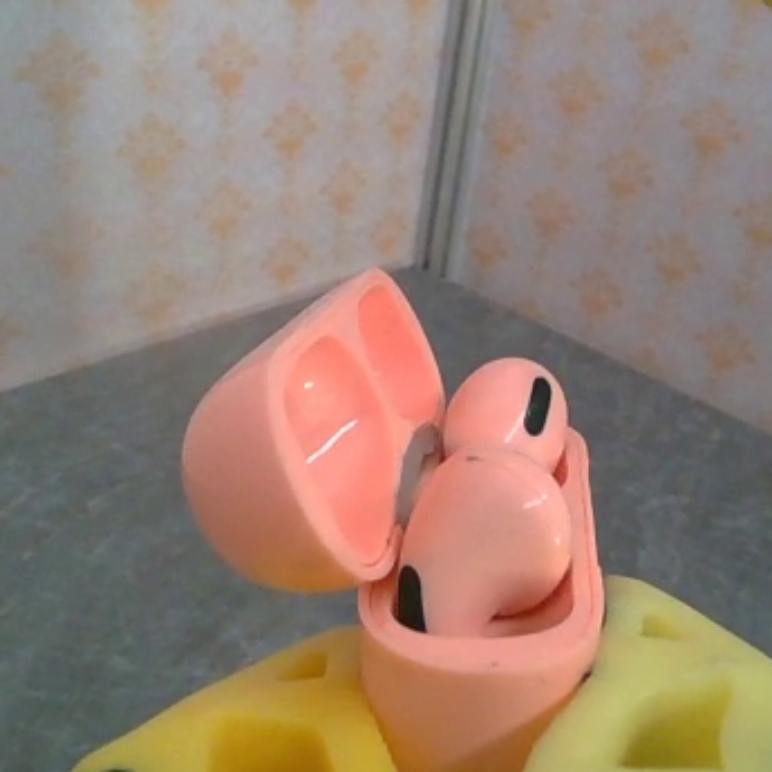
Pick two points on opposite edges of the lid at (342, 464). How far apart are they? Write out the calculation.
Real span ≈ 2.1 cm
Opposite edges: (255, 352), (397, 533)
Apparent span = √((397 − 255)² + (533 − 352)²) = 230 px
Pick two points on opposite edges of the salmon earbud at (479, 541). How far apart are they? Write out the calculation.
Real span ≈ 1.4 cm
Opposite edges: (403, 541), (569, 541)
Apparent span = 569 − 403 = 166 px
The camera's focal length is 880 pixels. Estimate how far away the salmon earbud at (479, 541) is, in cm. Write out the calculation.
Distance from the camera = focal length × real span ÷ apparent span = 880 × 1.4 ÷ 166 = 7.4 cm
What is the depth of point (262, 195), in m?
0.783
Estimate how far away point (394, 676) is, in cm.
6.9
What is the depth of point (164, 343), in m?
0.735
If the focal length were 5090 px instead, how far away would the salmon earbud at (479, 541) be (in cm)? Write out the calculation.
Distance from the camera = focal length × real span ÷ apparent span = 5090 × 1.4 ÷ 166 = 42.9 cm
